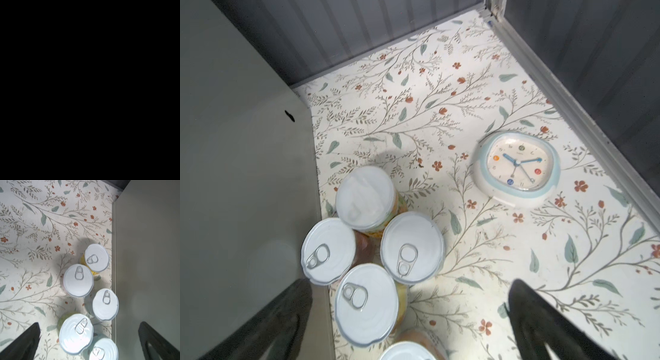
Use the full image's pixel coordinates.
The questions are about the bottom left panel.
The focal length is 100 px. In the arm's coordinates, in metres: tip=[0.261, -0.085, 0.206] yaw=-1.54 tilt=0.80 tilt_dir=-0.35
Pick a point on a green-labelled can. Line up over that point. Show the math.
Green-labelled can: at (76, 333)
Spot straight below the gripper: (61, 309)
Offset right in the image ~ 0.025 m
Offset up in the image ~ -0.041 m
Image right, in the arm's axes = (cos(yaw), sin(yaw)) = (cos(-1.54), sin(-1.54)) = (0.031, -1.000)
Image up, in the arm's axes = (-sin(yaw), cos(yaw)) = (1.000, 0.031)
Move = offset right * image right + offset up * image up = 0.025 * (0.031, -1.000) + (-0.041) * (1.000, 0.031) = (-0.040, -0.026) m
Target = tip + move = (0.261, -0.085) + (-0.040, -0.026) = (0.221, -0.111) m
Length of the move = sqrt((-0.040)**2 + (-0.026)**2) = 0.048 m
Already lined up (within 0.02 m)? 0.048 >= 0.02, so no
